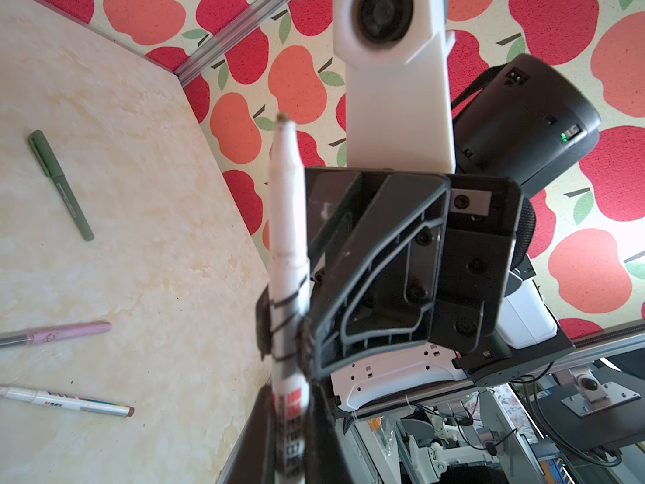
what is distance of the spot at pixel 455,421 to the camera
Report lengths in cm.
~84.1 cm

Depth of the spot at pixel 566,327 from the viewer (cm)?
~76.4 cm

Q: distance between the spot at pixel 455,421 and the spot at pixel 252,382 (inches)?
~23.5 in

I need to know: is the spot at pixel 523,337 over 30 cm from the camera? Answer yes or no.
Yes

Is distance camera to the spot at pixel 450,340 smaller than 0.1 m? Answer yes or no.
No

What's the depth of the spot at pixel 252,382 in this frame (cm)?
~53.8 cm

